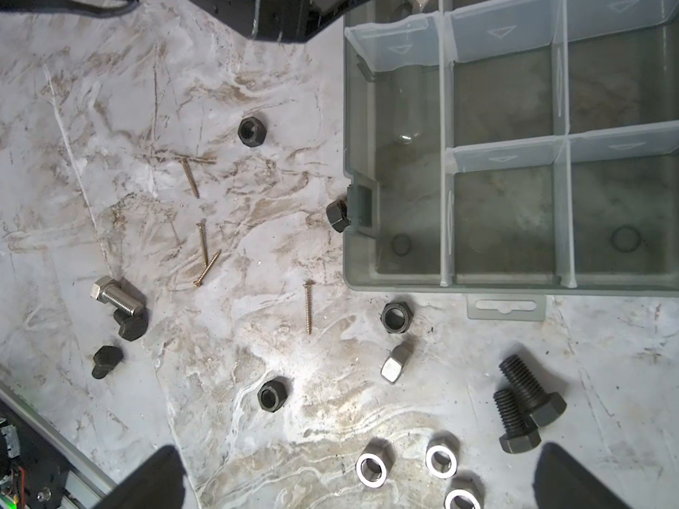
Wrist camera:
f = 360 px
What's the distance to the point at x=581, y=202 from the camera position?
(1) 38.5in (2) 18.3in (3) 4.1in (4) 8.7in
4
How far is the point at x=115, y=122 to the point at x=604, y=423?
(1) 4.2in (2) 19.6in (3) 7.0in (4) 11.7in
2
Camera-to-point at x=641, y=277 range?
(1) 4.3in (2) 8.2in
2
Check whether the point at x=604, y=423 lies at a greater depth than the point at x=89, y=467.
(1) Yes (2) No
2
